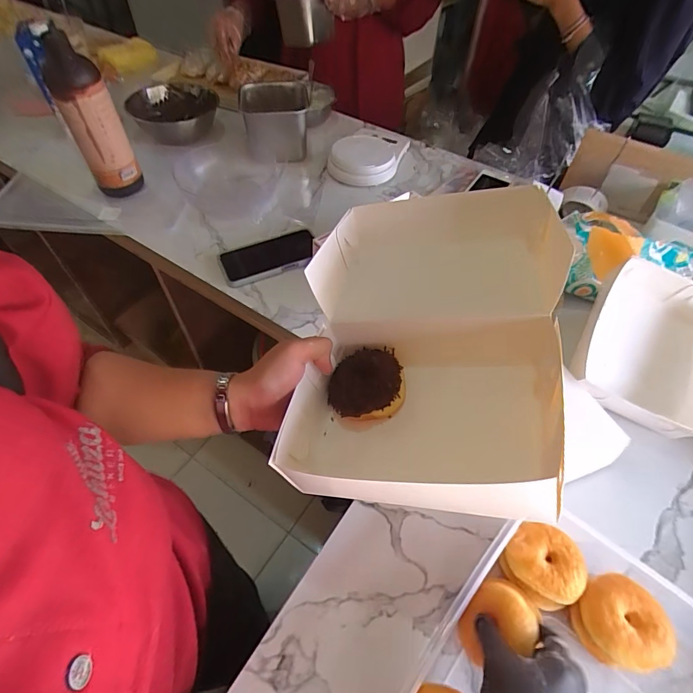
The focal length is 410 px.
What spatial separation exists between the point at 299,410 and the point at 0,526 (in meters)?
0.200

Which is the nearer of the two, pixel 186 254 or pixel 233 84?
pixel 186 254

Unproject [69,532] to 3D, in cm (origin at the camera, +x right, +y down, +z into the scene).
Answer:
(-14.0, 9.4, 20.7)

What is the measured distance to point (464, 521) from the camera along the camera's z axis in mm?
449

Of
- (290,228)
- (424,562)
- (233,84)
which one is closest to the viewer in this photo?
(424,562)

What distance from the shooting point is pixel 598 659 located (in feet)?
1.222

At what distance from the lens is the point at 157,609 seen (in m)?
0.243

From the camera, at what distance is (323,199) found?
0.840 meters

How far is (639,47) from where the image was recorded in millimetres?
629

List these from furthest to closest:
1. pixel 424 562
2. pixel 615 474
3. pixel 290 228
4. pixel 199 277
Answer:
pixel 290 228, pixel 199 277, pixel 615 474, pixel 424 562

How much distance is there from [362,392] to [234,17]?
110.0 cm

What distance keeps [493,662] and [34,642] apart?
0.286 metres

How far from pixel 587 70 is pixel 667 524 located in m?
0.702

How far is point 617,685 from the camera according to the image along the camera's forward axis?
36.9 centimetres

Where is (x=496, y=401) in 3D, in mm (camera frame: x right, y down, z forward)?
(133, 49, 362)

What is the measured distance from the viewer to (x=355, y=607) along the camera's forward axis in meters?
0.403

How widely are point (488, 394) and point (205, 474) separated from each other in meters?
1.096

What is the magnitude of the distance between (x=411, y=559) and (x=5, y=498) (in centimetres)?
36.4

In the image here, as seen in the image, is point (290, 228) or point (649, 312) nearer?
point (649, 312)

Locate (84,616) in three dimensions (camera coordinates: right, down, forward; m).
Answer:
(-0.129, 0.134, 0.202)

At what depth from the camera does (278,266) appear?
663mm

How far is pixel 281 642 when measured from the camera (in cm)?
38.4

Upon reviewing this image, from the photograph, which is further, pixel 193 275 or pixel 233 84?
pixel 233 84
